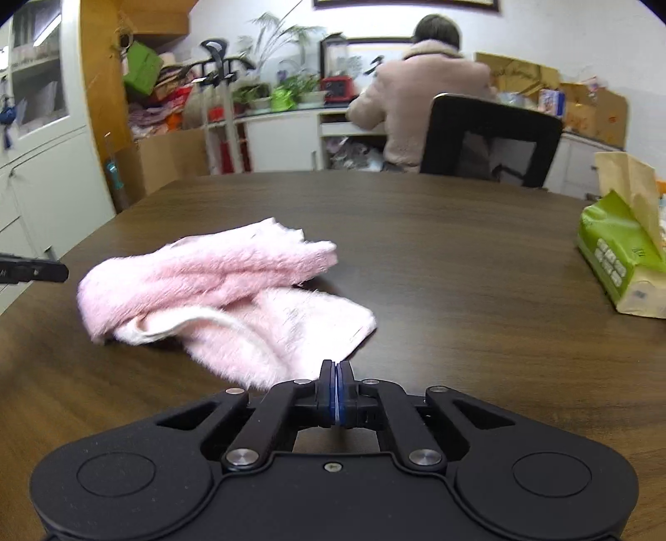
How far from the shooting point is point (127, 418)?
0.166 metres

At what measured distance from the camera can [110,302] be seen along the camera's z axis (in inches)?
7.91

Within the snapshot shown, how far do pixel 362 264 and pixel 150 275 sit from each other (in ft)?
0.621

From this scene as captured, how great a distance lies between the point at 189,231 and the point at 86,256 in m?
0.196

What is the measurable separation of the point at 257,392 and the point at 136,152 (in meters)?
1.608

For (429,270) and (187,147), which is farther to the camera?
(187,147)

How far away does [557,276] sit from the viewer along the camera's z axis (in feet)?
0.856

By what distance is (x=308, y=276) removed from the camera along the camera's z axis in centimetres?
25.1

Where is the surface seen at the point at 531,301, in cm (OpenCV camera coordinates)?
(17.2, 0.8, 23.4)

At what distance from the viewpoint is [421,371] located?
0.190 m

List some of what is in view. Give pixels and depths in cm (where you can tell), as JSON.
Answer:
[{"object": "pink towel", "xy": [224, 291], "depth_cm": 22.4}, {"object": "green tissue pack", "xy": [616, 266]}, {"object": "brown table", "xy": [458, 249], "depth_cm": 30.8}]

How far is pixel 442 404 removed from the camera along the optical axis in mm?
81

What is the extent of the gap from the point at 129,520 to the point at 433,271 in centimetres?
28.2

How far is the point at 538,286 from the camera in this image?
0.250m

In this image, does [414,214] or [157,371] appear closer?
[157,371]

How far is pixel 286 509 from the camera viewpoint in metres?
0.043

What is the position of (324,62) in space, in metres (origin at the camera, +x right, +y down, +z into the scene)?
(-0.067, -1.518, 1.653)
